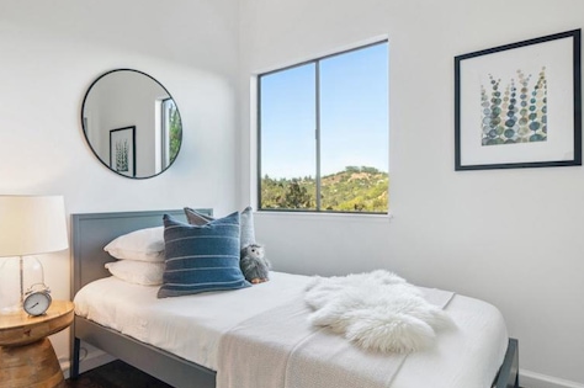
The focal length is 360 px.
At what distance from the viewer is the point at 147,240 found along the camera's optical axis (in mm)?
2309

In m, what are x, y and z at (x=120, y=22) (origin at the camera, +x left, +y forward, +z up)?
(1.26, 2.63, 1.26)

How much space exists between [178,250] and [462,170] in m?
1.89

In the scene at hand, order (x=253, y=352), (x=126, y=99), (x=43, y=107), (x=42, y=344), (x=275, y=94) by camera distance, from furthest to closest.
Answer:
1. (x=275, y=94)
2. (x=126, y=99)
3. (x=43, y=107)
4. (x=42, y=344)
5. (x=253, y=352)

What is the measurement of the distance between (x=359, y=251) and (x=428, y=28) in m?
1.69

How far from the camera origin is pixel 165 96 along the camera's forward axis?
2935mm

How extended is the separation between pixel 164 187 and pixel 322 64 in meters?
1.75

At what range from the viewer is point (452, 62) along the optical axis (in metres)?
2.45

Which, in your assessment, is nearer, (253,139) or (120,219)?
(120,219)

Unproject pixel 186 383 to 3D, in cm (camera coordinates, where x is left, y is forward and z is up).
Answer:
(49, 166, -88)

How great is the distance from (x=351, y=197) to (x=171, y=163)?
1.53 m

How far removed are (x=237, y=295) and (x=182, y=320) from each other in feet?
1.27

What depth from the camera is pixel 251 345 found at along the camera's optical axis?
4.73ft

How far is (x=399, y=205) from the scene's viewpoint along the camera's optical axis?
8.77ft

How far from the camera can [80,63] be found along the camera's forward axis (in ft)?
7.91

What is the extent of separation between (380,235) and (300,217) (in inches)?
30.4

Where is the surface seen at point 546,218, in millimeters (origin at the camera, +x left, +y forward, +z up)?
(-1498, 2158, -146)

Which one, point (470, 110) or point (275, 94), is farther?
point (275, 94)

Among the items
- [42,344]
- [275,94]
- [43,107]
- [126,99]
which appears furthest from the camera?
[275,94]

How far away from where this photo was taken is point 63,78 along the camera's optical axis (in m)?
2.32

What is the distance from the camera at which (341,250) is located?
2.95 m

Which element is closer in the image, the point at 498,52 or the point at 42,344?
the point at 42,344

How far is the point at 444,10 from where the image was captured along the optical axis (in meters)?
2.48
